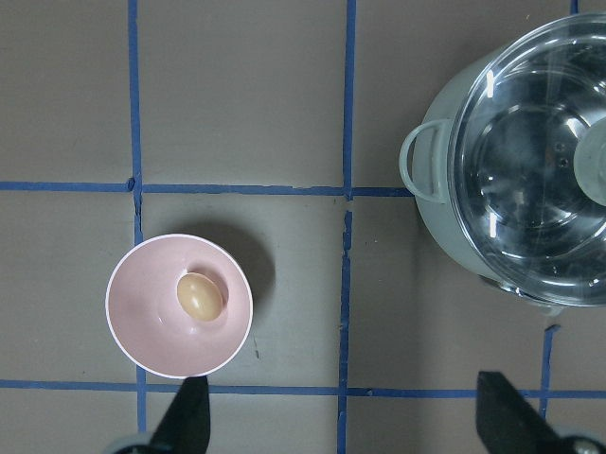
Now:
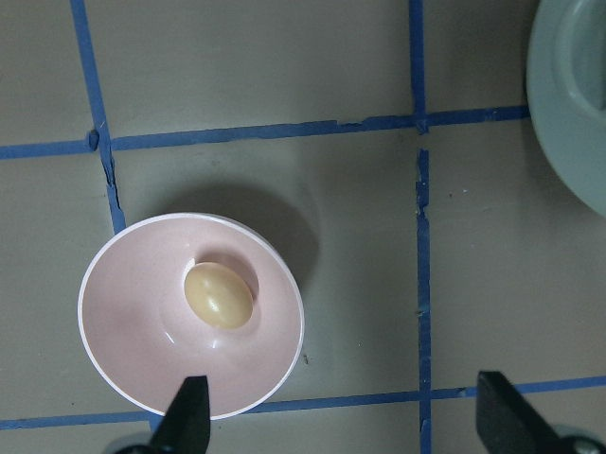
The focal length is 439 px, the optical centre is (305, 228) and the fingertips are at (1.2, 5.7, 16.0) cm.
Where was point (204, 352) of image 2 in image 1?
[183, 335]
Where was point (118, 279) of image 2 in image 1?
[133, 278]
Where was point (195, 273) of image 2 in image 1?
[186, 279]
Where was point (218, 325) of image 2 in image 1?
[196, 317]
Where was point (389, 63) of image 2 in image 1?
[329, 153]
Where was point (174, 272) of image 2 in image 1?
[172, 277]
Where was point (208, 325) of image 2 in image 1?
[189, 316]
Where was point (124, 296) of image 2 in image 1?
[136, 290]
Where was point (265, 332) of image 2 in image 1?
[226, 326]
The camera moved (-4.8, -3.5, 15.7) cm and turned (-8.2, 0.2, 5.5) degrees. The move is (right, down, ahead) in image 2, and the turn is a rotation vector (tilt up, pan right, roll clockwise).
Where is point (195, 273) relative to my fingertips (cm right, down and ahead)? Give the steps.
In image 1: (186, 279)
Lens distortion: small
Corrected for the turn = (186, 279) rotated by (8.2, -0.2, -5.5) degrees = (188, 227)
Shift in y = 227 - 273 = -46 px
Pixels from centre = 227 - 228 = -1 px
Depth = (focal length * move down - pixels from centre * move ahead) / shift = (439 * (-3.5) - (-1) * 15.7) / (-46) = (-1536.5 - (-15.7)) / (-46) = -1520.8 / (-46) = 33.1 cm
Right of the camera = (x - centre x) * depth / focal length = (195 - 305) * 33.1 / 439 = -8.3 cm
Down from the camera = (y - centre y) * depth / focal length = (273 - 228) * 33.1 / 439 = 3.4 cm
From the fingertips = (right, down, depth) - fingertips = (-8.3, 3.4, 33.1) - (1.2, 5.7, 16.0) = (-9.5, -2.3, 17.1) cm
Between the fingers? no
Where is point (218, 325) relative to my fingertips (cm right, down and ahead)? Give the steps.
In image 1: (196, 317)
Lens distortion: small
Corrected for the turn = (196, 317) rotated by (8.2, -0.2, -5.5) degrees = (202, 263)
Shift in y = 263 - 325 = -62 px
Pixels from centre = 263 - 228 = 35 px
Depth = (focal length * move down - pixels from centre * move ahead) / shift = (439 * (-3.5) - 35 * 15.7) / (-62) = (-1536.5 - 549.5) / (-62) = -2086 / (-62) = 33.6 cm
Right of the camera = (x - centre x) * depth / focal length = (218 - 305) * 33.6 / 439 = -6.7 cm
Down from the camera = (y - centre y) * depth / focal length = (325 - 228) * 33.6 / 439 = 7.4 cm
From the fingertips = (right, down, depth) - fingertips = (-6.7, 7.4, 33.6) - (1.2, 5.7, 16.0) = (-7.9, 1.7, 17.6) cm
Between the fingers? no
